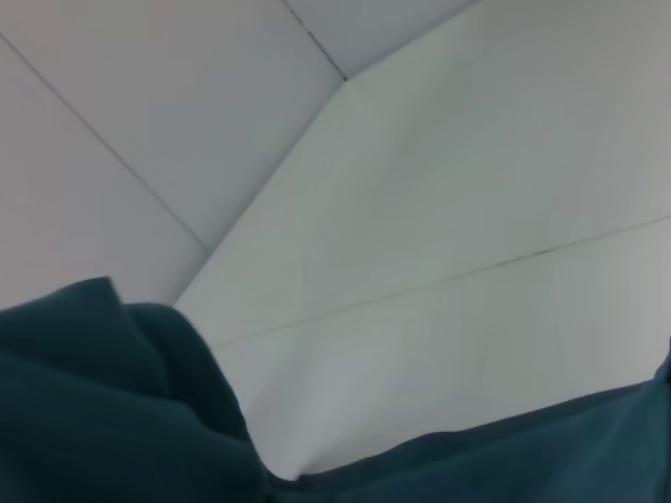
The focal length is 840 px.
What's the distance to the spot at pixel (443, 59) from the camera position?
1.046 metres or so.

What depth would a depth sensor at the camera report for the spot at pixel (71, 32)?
Somewhere near 1.025 metres.

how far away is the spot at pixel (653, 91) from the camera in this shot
About 0.606 metres from the camera.

